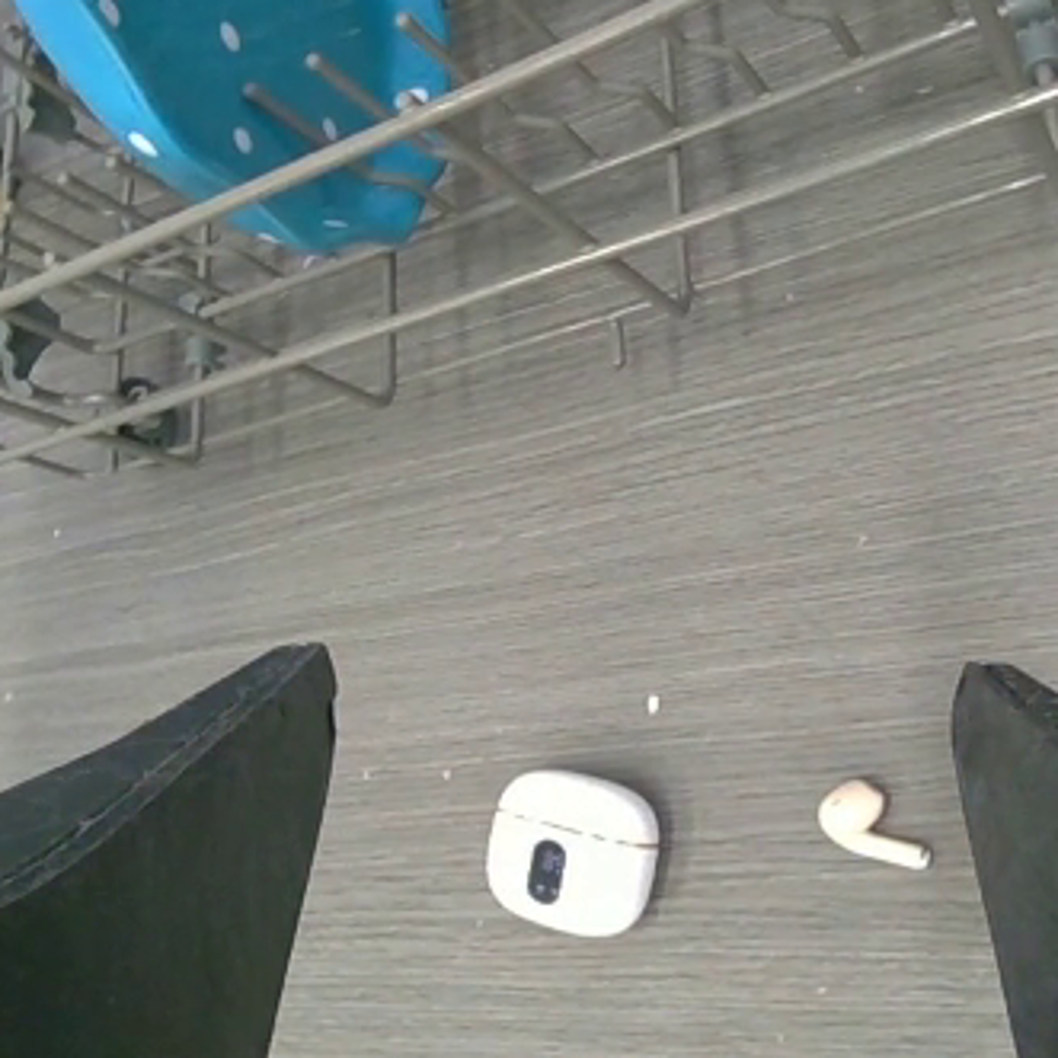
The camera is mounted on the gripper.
how wide is the charging case near (x=573, y=845), more than 10 centimeters? Return a boolean.
false
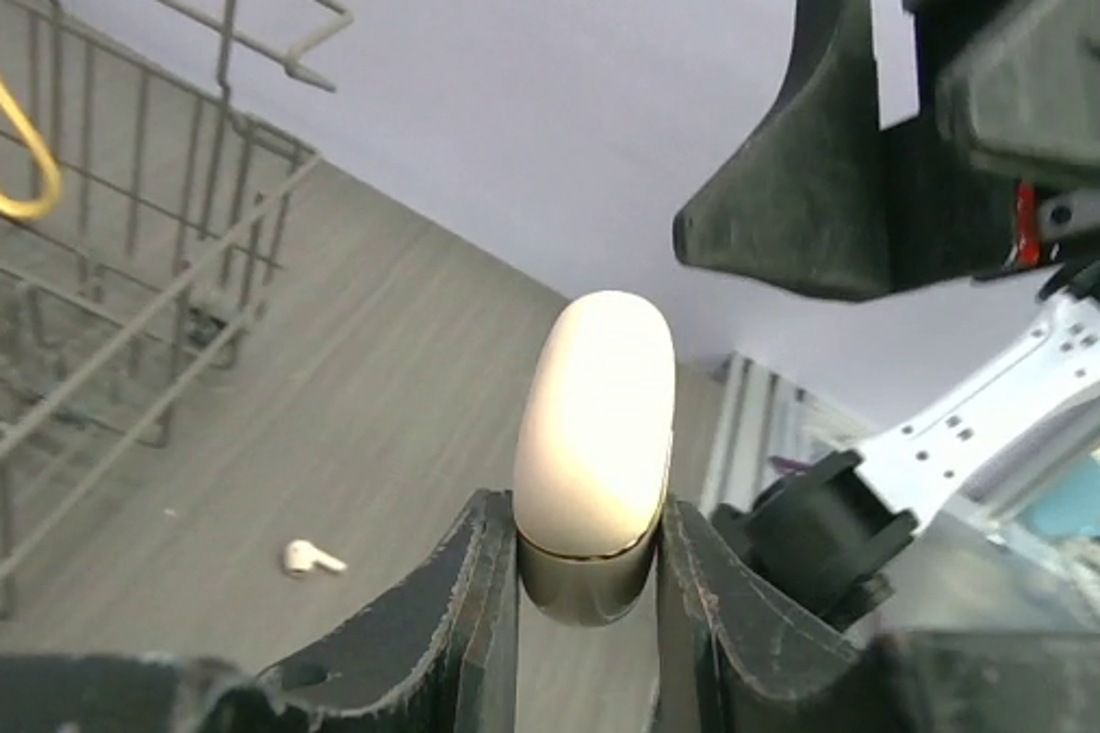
how wide is the earbud near (x=597, y=417), more than 1 centimeter? Return a boolean.
true
